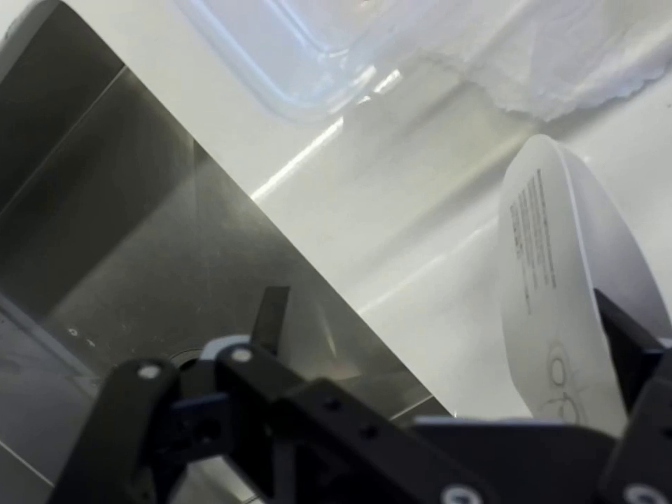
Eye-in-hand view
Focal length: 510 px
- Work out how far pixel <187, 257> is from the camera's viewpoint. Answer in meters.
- Approximately 0.497m.
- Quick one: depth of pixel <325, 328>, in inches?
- Approximately 19.9in.
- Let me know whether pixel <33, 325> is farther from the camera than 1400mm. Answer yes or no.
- No.
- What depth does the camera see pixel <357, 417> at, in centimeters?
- Approximately 8.8cm.
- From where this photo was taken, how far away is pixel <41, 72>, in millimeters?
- Approximately 323mm.
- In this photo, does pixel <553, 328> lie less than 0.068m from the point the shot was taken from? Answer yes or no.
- No.
